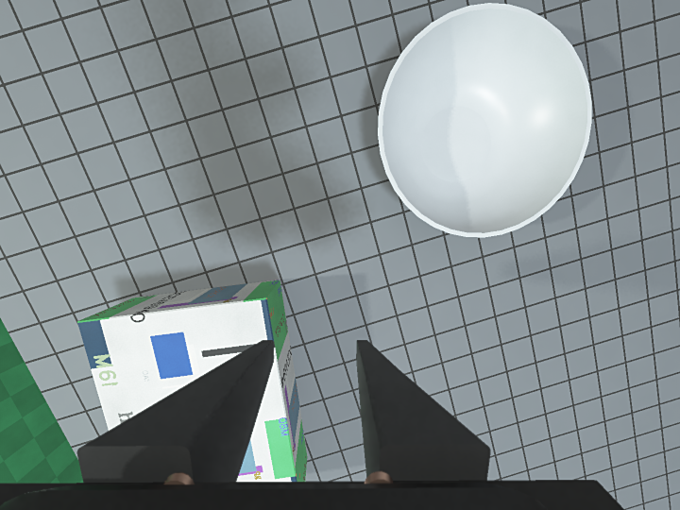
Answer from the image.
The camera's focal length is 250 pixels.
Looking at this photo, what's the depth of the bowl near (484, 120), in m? 0.203 m
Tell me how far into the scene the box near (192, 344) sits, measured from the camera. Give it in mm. 169 mm
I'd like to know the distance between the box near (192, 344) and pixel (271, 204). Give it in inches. 4.6 in
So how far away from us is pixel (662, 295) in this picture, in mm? 239 mm
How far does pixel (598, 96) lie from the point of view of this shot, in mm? 209 mm
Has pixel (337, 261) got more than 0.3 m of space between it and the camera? no
